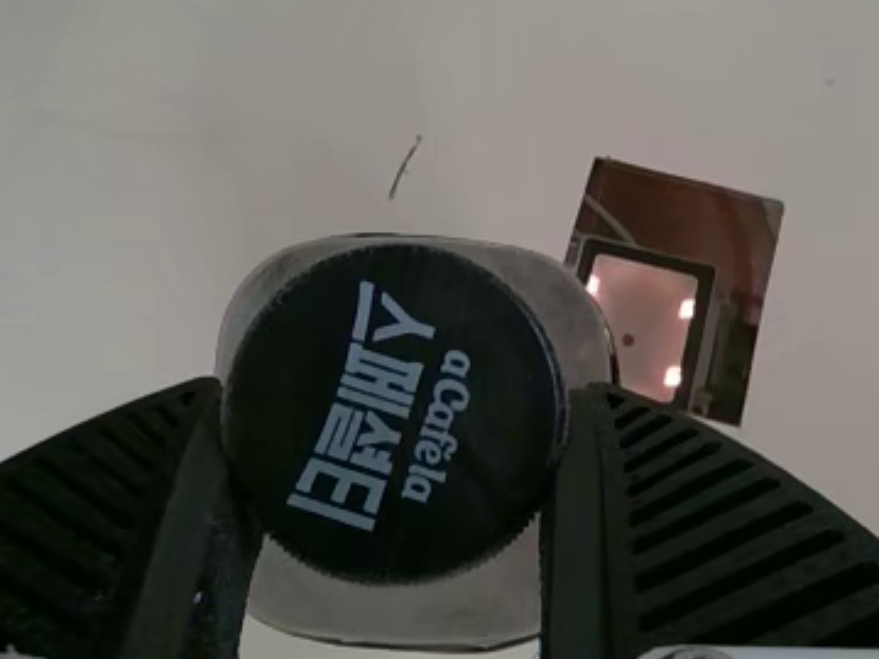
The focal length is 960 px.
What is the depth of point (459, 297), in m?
0.109
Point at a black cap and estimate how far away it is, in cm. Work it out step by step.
Pixel: (395, 400)
Opposite edges: (234, 466), (555, 359)
Size in pixels = √((555 - 234)² + (466 - 359)²) = 338 px
True size ≈ 3.8 cm
Depth = focal length · true size / size in pixels = 960 · 3.8 / 338 = 10.8 cm
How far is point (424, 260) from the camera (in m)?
0.110
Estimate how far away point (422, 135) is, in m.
0.299
